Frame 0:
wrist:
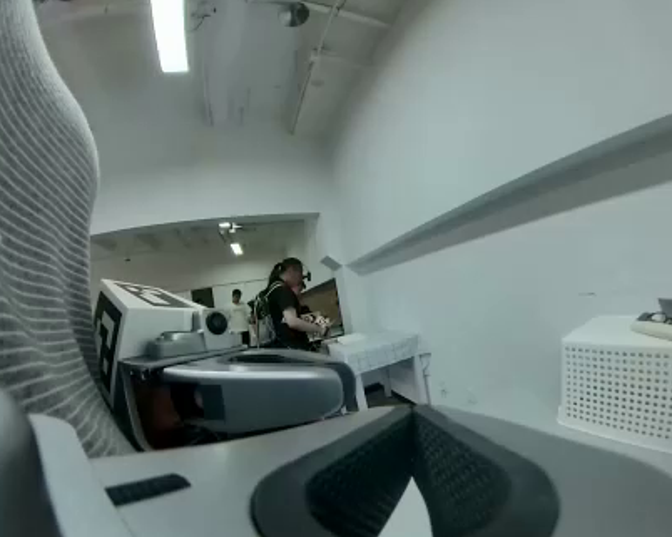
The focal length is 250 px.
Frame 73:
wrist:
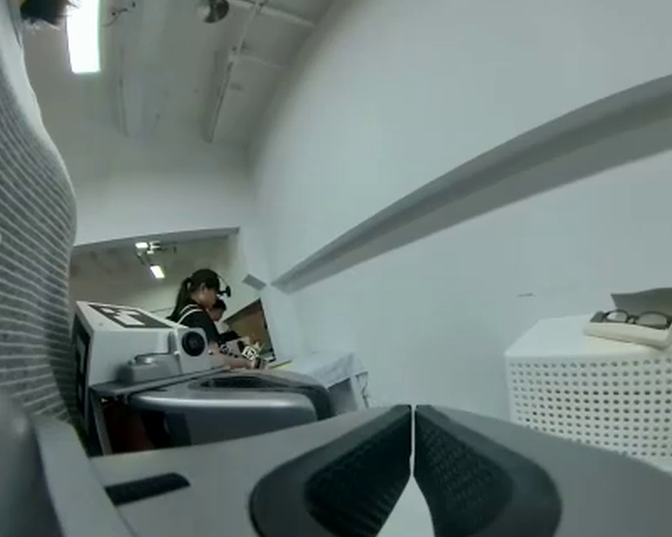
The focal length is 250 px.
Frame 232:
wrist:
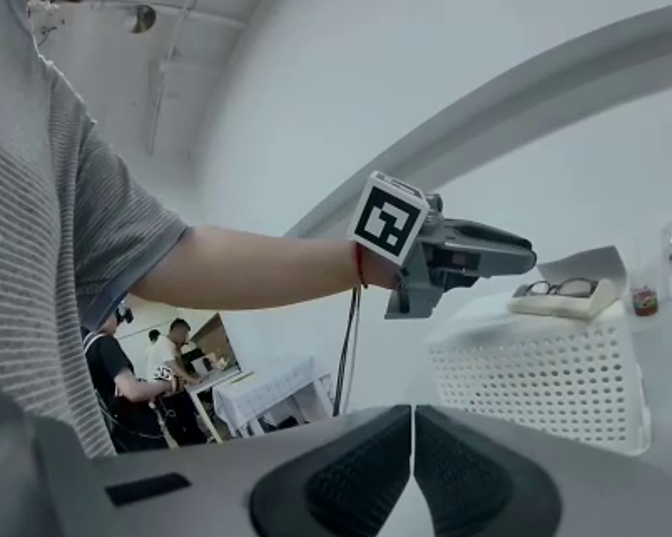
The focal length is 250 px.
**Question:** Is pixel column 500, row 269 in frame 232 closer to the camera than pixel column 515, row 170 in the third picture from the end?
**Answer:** Yes

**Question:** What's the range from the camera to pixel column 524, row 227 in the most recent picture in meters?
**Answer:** 0.597 m

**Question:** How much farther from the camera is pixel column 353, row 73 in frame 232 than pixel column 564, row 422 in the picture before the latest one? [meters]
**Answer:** 0.540 m

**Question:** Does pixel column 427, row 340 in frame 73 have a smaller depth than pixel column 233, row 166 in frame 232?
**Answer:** Yes

